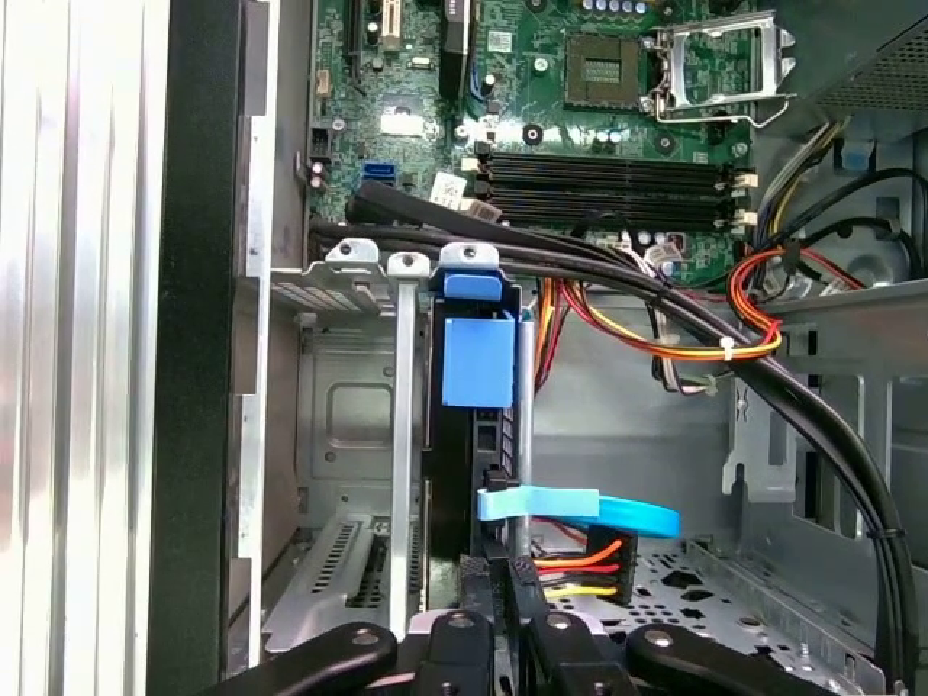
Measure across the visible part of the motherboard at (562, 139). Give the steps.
Actual size ≈ 24.3 cm
Opposite edges: (309, 137), (750, 141)
Size in the image = √((750 - 309)² + (141 - 137)²) = 441 px
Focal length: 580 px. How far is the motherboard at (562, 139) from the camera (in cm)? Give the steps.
Distance from the camera = focal length × actual size / size in the image = 580 × 24.3 / 441 = 32.0 cm
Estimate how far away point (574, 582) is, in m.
0.18
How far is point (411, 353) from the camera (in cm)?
17.2
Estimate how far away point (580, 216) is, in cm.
30.7
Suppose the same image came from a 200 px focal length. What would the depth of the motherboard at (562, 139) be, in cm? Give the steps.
Distance from the camera = focal length × actual size / size in the image = 200 × 24.3 / 441 = 11.0 cm
